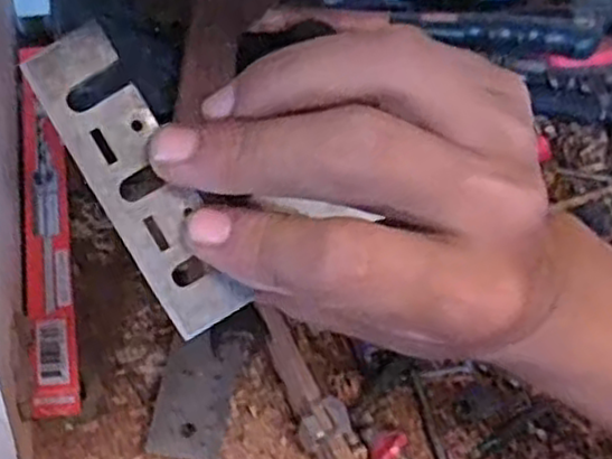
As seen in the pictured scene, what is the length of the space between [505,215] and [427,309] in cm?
3.0

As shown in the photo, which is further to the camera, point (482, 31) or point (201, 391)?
point (482, 31)

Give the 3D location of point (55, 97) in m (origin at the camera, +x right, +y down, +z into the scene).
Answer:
(-0.061, -0.032, 0.190)

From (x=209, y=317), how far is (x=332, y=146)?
57mm

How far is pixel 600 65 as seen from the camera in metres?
0.60

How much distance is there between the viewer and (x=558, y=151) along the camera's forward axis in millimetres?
563

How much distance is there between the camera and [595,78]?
0.60m

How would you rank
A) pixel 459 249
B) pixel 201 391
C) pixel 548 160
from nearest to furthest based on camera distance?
pixel 459 249
pixel 201 391
pixel 548 160

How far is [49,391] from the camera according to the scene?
340 millimetres

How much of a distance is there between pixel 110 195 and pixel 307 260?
5.4 centimetres

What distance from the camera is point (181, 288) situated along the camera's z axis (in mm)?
201

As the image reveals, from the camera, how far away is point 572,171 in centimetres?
55.4

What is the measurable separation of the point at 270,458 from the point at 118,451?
7.4 cm

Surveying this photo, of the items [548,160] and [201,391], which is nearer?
[201,391]

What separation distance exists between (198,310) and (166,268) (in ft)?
0.05

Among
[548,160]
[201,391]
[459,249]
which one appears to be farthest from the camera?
[548,160]

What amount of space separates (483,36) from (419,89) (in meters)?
0.39

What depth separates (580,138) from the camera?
1.880 ft

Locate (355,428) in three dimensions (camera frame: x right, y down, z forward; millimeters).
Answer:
(22, 94, 379)

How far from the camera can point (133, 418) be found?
0.38m

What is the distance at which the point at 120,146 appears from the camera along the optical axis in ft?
0.64

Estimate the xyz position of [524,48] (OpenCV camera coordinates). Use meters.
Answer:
(0.141, -0.119, 0.579)
